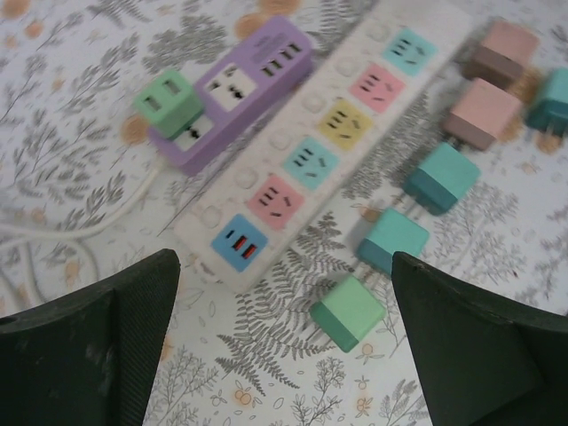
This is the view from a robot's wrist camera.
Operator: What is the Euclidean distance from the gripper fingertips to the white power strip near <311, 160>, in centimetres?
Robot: 14.5 centimetres
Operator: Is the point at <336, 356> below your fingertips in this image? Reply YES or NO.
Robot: YES
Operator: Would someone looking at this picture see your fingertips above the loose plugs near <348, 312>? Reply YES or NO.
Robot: YES
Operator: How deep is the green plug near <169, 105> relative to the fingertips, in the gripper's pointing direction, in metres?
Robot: 0.134 metres
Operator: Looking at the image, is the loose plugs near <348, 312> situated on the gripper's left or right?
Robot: Right
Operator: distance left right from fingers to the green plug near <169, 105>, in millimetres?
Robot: 82 millimetres to the left
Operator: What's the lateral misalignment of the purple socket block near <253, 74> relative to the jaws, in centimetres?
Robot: 2.7 centimetres to the left
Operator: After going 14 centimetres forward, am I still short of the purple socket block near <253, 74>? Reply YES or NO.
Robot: YES
